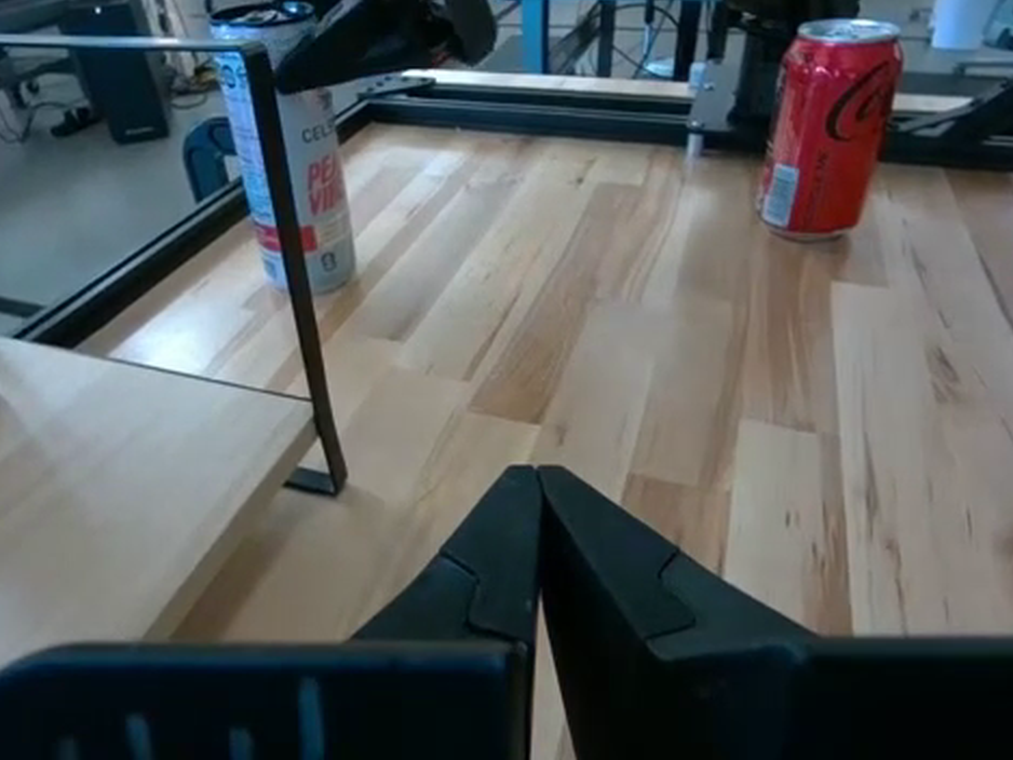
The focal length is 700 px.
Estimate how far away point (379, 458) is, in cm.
32.0
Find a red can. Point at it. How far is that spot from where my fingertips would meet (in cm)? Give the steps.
Where the fingertips would meet: at (540, 500), depth ≈ 11.0 cm
Red can: at (843, 61), depth ≈ 38.8 cm
Ahead = object depth − fingertip depth = 38.8 − 11.0 = 27.8 cm
Right of the fingertips ≈ 19.6 cm
Down from the fingertips ≈ -19.6 cm
Straight-line distance = √(ahead² + right² + down²) = √(27.8² + 19.6² + (-19.6)²) = 39.3 cm
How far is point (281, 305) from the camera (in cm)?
42.8
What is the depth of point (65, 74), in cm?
358.3
